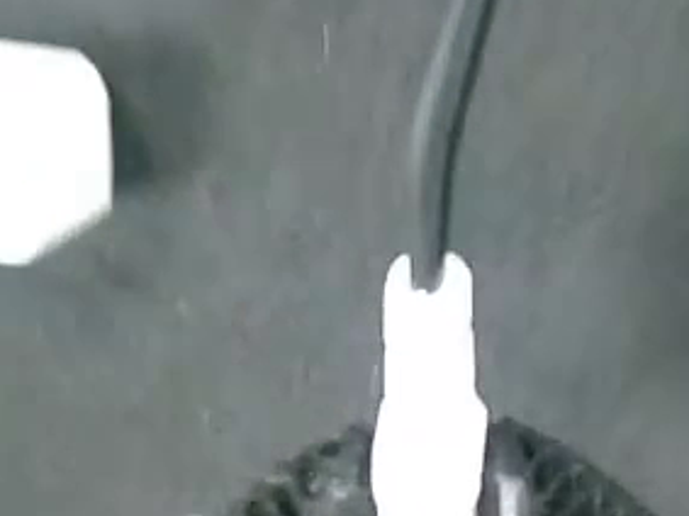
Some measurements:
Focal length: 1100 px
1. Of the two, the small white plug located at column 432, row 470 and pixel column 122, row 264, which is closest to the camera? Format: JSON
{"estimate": "small white plug located at column 432, row 470"}
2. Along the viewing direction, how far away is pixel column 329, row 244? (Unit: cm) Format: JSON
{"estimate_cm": 17.0}
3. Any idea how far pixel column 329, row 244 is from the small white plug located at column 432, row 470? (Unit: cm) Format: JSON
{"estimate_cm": 6.2}
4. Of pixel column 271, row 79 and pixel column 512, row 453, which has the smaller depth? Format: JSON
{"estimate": "pixel column 512, row 453"}
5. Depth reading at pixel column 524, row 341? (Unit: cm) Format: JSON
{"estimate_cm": 17.1}
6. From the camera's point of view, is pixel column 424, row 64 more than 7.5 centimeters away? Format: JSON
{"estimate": true}
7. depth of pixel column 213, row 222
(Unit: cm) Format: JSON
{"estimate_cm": 17.2}
